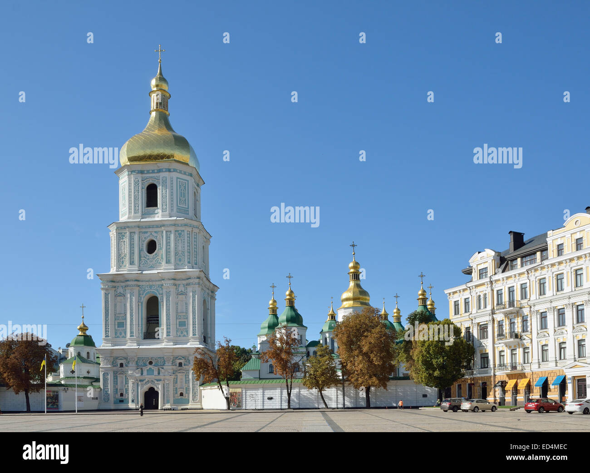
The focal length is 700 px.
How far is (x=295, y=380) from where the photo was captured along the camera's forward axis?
226ft

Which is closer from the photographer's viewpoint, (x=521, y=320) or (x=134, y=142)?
(x=521, y=320)

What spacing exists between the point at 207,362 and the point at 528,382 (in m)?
28.7

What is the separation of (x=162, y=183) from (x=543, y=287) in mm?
38676

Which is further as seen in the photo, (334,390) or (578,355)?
(334,390)

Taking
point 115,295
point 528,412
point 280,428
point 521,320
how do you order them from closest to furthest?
1. point 280,428
2. point 528,412
3. point 521,320
4. point 115,295

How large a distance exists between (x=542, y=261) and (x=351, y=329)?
734 inches

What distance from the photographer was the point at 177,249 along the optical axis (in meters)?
71.4

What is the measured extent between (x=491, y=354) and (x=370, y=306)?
1300 cm

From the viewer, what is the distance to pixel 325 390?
68188mm

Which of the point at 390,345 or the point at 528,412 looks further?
the point at 390,345

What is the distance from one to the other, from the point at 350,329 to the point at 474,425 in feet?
127

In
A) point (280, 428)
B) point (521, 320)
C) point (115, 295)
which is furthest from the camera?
point (115, 295)

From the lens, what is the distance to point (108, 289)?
7081cm

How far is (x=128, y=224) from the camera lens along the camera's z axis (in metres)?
71.9

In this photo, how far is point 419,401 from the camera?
219 ft

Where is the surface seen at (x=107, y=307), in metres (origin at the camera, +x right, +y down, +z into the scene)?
(-18.82, 7.17, 70.50)

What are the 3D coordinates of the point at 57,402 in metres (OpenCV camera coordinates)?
(-23.09, 16.12, 68.31)

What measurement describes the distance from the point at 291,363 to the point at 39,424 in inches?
1462

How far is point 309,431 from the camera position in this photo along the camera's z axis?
23.9 m

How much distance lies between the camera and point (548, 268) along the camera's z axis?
5569 centimetres

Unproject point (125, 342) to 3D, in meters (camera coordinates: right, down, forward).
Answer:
(-16.73, 10.53, 69.56)

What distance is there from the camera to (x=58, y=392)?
68.5m
